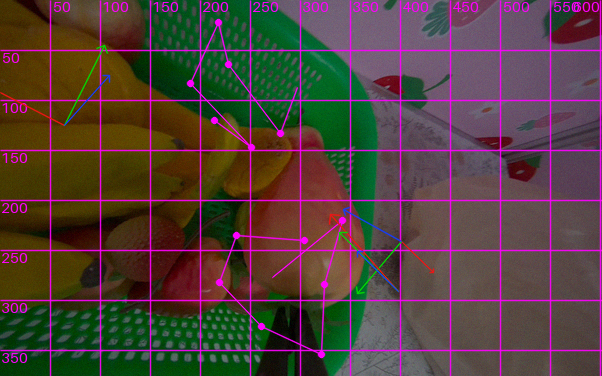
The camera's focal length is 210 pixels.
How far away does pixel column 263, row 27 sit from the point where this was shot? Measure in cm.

18.1 centimeters.

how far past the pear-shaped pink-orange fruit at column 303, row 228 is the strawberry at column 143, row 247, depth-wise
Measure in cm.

4.3 centimeters.

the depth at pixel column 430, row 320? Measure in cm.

22.3 centimeters.

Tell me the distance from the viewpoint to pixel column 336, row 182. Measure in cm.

9.3 centimeters.

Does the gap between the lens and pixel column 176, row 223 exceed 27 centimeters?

Nope.

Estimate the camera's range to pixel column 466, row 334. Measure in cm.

18.2 centimeters.

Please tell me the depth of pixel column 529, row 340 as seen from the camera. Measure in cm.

14.2 centimeters.

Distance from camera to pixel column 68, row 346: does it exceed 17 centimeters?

Nope.

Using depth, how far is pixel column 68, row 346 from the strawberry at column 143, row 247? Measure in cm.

5.3 centimeters.

